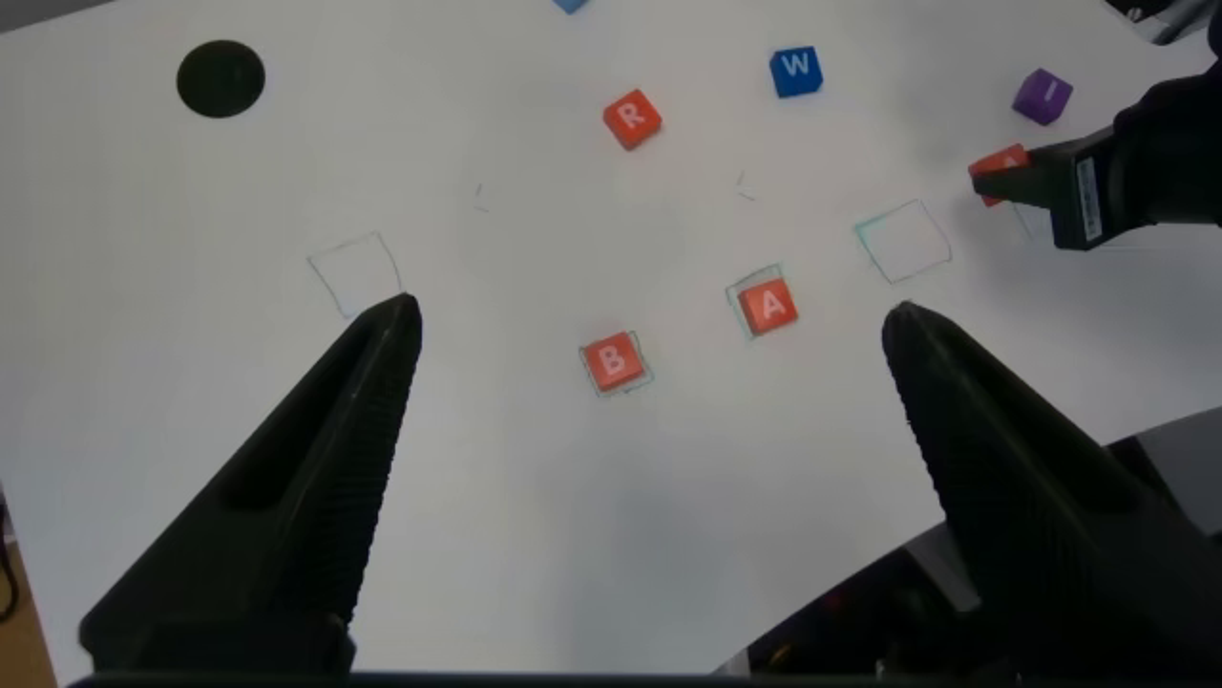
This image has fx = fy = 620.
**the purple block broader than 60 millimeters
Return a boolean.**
false

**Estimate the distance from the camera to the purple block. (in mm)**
453 millimeters

